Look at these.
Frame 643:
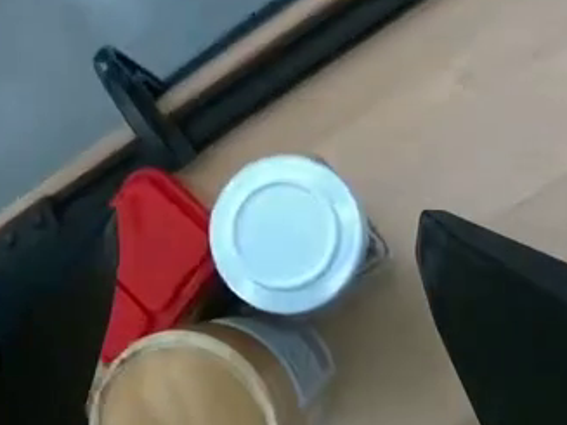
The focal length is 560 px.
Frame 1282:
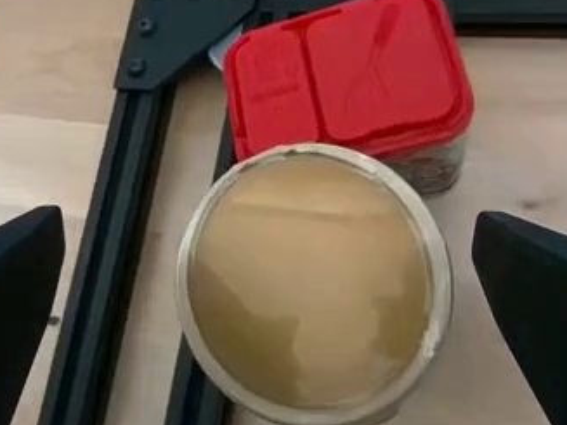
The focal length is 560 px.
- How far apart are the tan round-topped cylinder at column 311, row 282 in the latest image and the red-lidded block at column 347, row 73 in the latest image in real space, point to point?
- About 0.064 m.
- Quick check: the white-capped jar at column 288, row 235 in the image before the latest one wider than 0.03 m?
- Yes.
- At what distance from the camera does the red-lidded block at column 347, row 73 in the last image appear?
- I'd say 0.158 m.
